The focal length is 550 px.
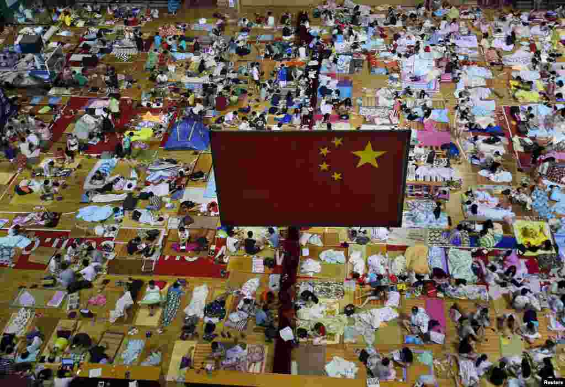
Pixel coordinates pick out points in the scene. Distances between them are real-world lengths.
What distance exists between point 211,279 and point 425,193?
7795mm

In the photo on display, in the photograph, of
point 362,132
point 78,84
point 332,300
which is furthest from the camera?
point 78,84

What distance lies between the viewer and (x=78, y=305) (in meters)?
16.4

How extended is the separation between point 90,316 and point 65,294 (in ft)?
4.19

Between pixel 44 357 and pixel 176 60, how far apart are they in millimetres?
15240

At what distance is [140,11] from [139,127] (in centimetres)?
1035

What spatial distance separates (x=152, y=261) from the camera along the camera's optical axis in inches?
685

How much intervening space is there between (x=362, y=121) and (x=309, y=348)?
10.2 m

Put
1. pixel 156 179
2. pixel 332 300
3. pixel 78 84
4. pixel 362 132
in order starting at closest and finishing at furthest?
pixel 362 132, pixel 332 300, pixel 156 179, pixel 78 84

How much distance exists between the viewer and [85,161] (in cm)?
2105

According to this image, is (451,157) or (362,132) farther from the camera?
(451,157)

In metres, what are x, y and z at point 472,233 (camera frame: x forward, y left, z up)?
(17.52, -6.02, -1.27)

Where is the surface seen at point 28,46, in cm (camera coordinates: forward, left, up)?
(2391, 1099, 638)

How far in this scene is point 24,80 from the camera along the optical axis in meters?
24.6

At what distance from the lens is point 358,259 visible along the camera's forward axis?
16969 mm

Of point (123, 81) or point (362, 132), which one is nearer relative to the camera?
point (362, 132)

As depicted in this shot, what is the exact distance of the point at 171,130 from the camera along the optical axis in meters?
22.1

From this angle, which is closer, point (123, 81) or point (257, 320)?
point (257, 320)

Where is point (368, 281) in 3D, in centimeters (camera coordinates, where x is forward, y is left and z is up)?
(1644, -257, -262)

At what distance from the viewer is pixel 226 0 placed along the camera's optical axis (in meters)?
29.3

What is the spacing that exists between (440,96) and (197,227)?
1169cm

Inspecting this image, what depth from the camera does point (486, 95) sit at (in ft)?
75.0

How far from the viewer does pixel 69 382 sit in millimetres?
14078
